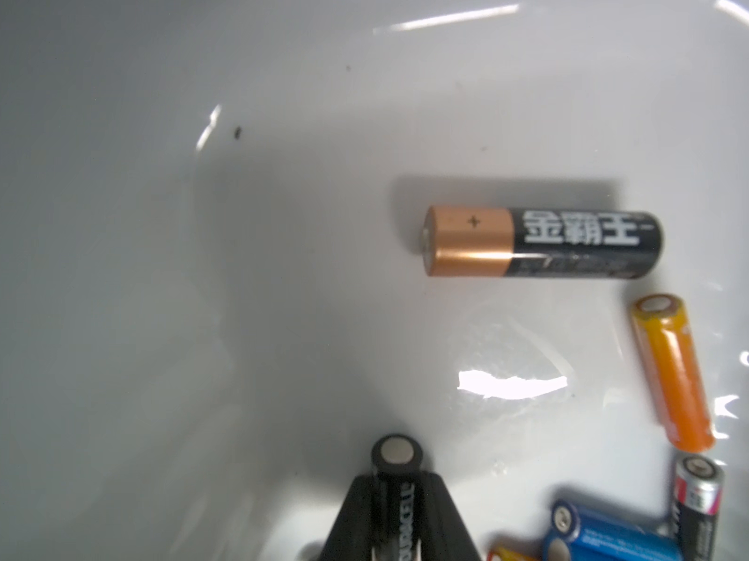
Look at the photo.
I need the offset from my fingertips to the black-and-copper battery located at x=476, y=242 along my own left/right, up/down and forward/back axes. In inches, please. No need to be exact.
1 right, then 3 up, then 0 back
